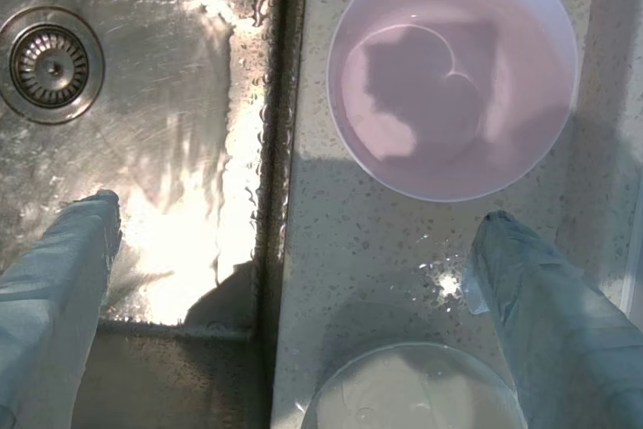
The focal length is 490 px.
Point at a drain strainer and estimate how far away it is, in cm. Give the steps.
Position in the image: (48, 61)
Endpoints: (48, 7), (48, 123)
Size in pixels = 123 - 7 = 116 px
Actual size ~ 11.7 cm
Depth = focal length * actual size / size in pixels = 490 * 11.7 / 116 = 49.4 cm
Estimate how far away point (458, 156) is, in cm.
27.7
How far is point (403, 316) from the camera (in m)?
0.293
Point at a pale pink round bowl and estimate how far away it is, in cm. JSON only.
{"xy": [453, 69], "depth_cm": 27.4}
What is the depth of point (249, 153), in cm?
49.8
